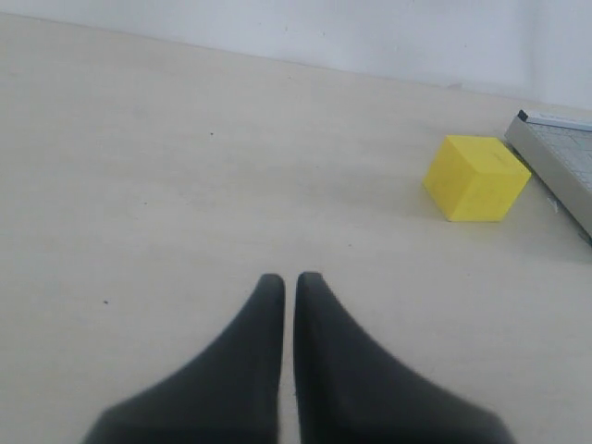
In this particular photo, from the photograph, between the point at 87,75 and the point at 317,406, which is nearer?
the point at 317,406

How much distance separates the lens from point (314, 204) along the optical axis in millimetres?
418

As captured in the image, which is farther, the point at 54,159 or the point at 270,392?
the point at 54,159

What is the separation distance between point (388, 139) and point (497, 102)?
270 millimetres

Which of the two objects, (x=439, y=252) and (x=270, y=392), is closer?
(x=270, y=392)

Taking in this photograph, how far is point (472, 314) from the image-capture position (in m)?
0.350

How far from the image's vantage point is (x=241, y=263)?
0.344 m

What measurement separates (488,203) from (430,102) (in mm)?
272

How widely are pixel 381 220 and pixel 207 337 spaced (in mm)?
200

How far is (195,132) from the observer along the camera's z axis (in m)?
0.474

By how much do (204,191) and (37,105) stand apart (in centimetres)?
20.0

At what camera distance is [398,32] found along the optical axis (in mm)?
665

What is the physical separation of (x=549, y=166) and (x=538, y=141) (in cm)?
3.7

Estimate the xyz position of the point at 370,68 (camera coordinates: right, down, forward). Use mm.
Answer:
(116, -203, 699)

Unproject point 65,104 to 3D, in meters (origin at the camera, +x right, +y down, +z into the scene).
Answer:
(-0.232, -0.099, 0.466)

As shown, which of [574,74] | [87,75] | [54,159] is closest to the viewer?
[54,159]

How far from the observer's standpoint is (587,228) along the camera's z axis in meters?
0.455

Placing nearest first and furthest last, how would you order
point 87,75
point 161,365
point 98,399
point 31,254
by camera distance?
point 98,399
point 161,365
point 31,254
point 87,75

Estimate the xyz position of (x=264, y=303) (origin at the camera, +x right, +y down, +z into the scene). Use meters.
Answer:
(-0.006, 0.022, 0.096)

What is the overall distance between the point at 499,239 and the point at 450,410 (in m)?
0.413

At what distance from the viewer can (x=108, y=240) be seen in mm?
335

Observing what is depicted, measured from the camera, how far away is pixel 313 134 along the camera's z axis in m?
0.520

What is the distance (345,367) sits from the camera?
0.072 metres
